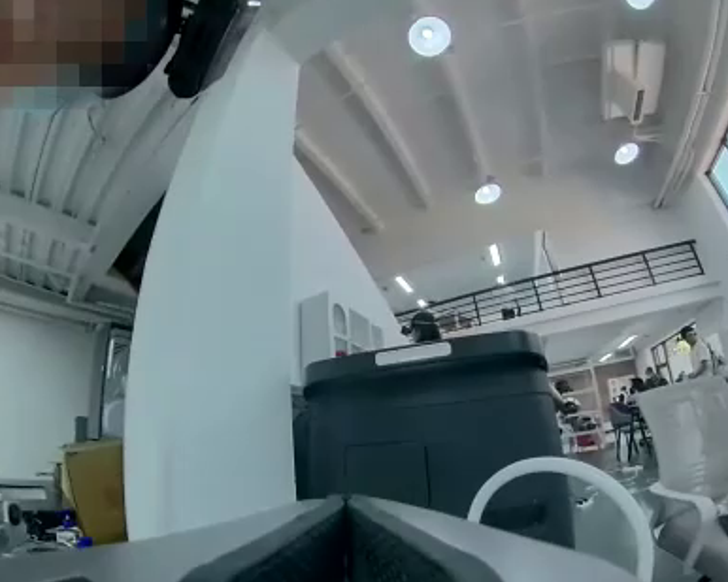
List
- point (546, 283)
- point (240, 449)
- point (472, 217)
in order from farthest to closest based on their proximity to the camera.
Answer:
point (472, 217), point (546, 283), point (240, 449)

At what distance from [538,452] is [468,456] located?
0.424 feet

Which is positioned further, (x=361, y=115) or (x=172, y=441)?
(x=361, y=115)

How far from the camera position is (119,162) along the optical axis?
1.563 meters

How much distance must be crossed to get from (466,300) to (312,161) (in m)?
3.917

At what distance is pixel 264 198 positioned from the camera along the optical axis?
653 mm

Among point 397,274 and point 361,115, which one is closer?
point 361,115

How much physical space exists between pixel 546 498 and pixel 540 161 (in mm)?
6077

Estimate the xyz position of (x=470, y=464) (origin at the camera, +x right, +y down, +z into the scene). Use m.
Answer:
(0.190, 0.289, 0.415)

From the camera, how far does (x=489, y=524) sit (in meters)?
0.357

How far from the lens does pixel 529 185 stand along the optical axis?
5.292 m

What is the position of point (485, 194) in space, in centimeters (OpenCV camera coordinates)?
(224.2, -184.0, 518.9)

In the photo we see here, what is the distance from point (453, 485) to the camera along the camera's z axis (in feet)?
1.322

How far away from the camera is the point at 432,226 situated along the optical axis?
5.980 metres

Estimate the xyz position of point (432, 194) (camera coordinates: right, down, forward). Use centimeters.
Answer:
(136.6, -194.3, 571.7)

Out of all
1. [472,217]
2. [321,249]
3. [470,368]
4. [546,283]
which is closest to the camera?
[470,368]

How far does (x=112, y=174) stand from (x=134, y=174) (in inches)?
17.45

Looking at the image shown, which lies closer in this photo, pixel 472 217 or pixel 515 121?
pixel 515 121

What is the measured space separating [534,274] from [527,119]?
2837 mm

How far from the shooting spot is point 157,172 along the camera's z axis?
4.839 ft

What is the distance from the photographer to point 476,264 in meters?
5.876

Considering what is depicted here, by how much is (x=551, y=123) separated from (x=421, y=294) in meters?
4.117

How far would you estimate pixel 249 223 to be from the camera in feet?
1.903
